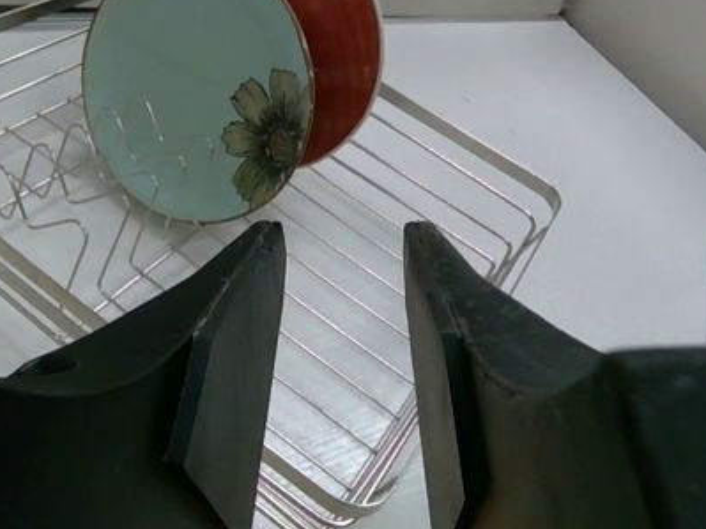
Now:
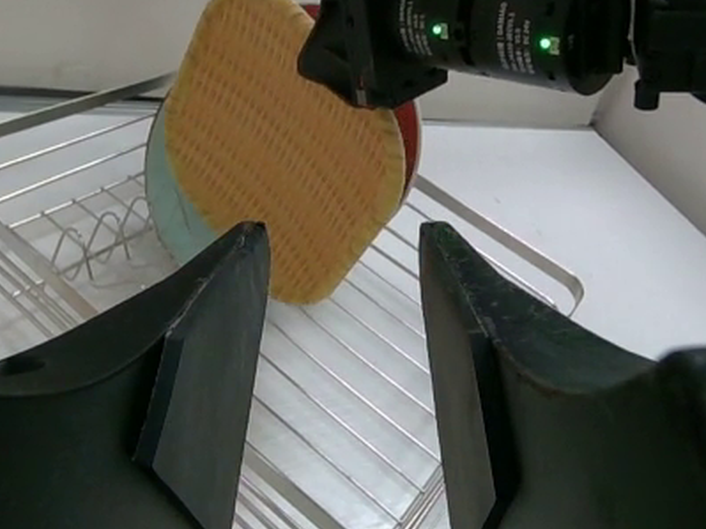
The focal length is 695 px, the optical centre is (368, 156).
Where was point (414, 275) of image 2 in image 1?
[381, 187]
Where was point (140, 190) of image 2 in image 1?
[80, 114]
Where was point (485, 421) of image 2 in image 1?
on the gripper
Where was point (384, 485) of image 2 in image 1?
[356, 411]
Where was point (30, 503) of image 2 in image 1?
on the gripper
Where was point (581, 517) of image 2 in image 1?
on the gripper
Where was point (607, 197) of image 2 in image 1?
[580, 93]
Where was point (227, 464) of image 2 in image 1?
on the gripper
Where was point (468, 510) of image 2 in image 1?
on the gripper
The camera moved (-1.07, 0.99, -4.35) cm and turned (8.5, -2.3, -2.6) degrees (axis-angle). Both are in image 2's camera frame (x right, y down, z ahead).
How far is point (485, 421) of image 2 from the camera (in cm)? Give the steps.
In image 1: it moves with the camera, so can't triangulate
Depth: about 7.0 cm
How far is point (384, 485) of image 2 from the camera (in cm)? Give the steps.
In image 1: (356, 411)
Lens distortion: small
With the camera's turn undone = (356, 411) rotated by (-8.5, 2.3, 2.6) degrees = (369, 535)
Disparity in y = 535 - 485 = 50 px
Pixels from centre = 535 - 156 = 379 px
Depth = (focal length * move down - pixels from centre * move ahead) / disparity = (695 * 0.99 - 379 * (-4.35)) / 50 = (688.05 - (-1648.65)) / 50 = 2336.7 / 50 = 46.7 cm
